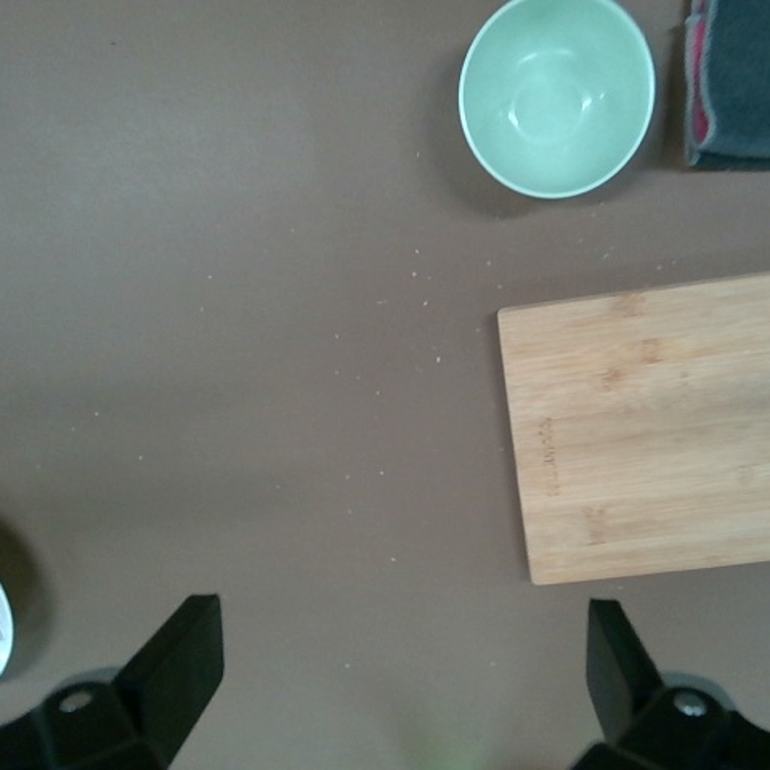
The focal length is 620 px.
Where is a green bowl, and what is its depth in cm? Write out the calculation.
Location: (555, 89)
Edge pixels: (459, 99), (653, 99)
Size in the image = 653 - 459 = 194 px
Physical size: about 11.9 cm
Distance = focal length * physical size / size in the image = 620 * 11.9 / 194 = 38.0 cm
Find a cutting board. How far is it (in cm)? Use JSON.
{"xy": [660, 401], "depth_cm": 47.3}
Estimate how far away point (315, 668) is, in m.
0.578
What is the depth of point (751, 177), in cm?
43.6
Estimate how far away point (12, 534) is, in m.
0.551
